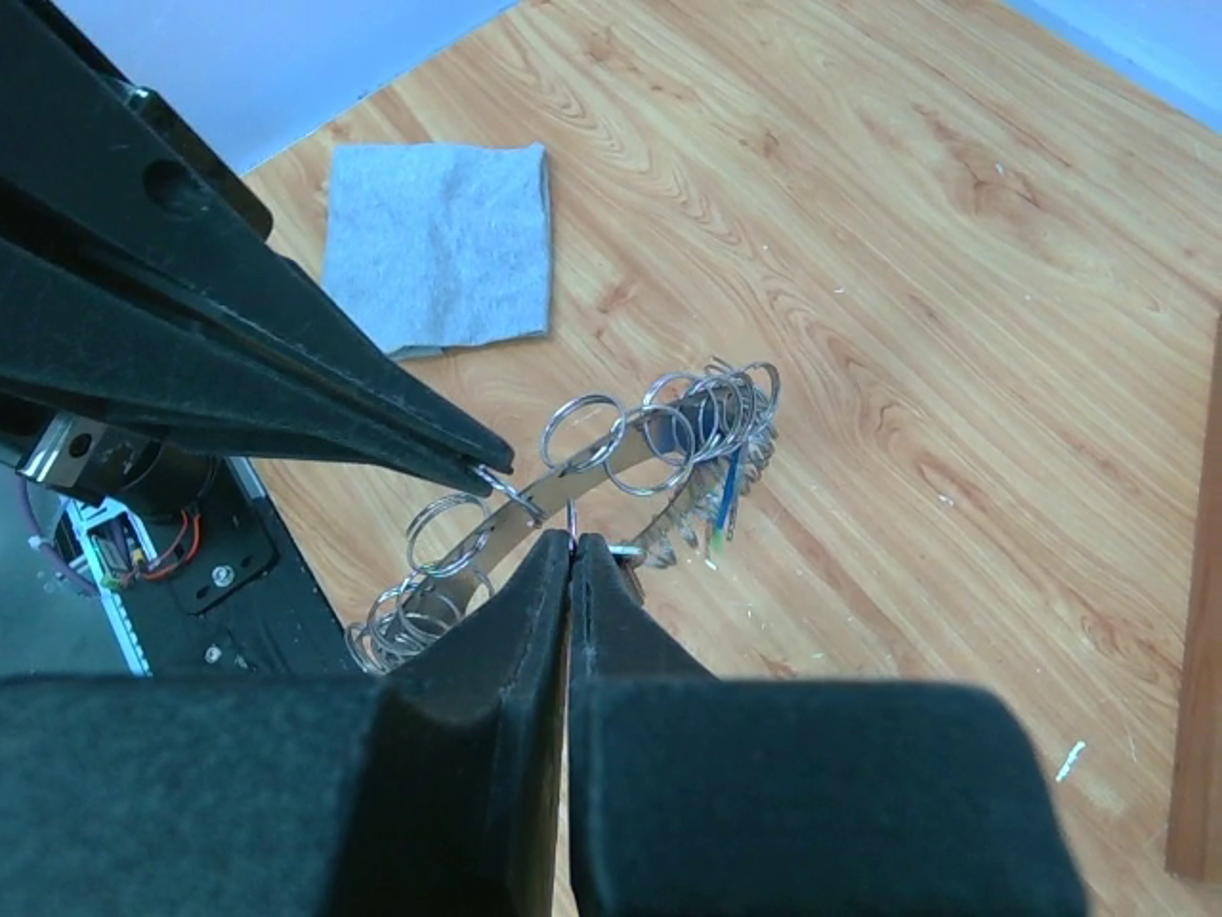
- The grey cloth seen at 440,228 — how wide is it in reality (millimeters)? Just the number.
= 179
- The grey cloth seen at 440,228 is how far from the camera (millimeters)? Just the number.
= 564
